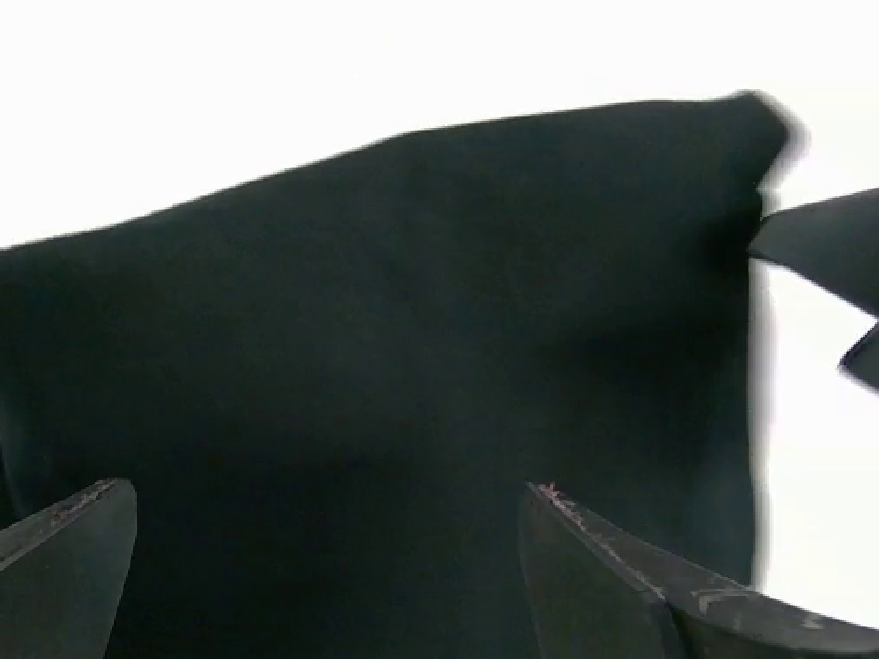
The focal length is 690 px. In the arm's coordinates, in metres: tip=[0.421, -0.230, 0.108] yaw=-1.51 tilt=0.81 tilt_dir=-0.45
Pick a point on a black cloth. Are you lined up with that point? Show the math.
Black cloth: pixel (328, 360)
Where the gripper would land, going straight down: (229, 434)
Offset right in the picture: about 0.031 m
Offset up in the picture: about 0.022 m
Picture right, in the arm's axes = (cos(yaw), sin(yaw)) = (cos(-1.51), sin(-1.51)) = (0.061, -0.998)
Picture up, in the arm's axes = (-sin(yaw), cos(yaw)) = (0.998, 0.061)
Move = offset right * picture right + offset up * picture up = 0.031 * (0.061, -0.998) + 0.022 * (0.998, 0.061) = (0.024, -0.030) m
Target = tip + move = (0.421, -0.230) + (0.024, -0.030) = (0.445, -0.260) m
Length of the move = sqrt(0.024^2 + (-0.030)^2) = 0.038 m
Lined up (within 0.02 m)? 0.038 >= 0.02, so no
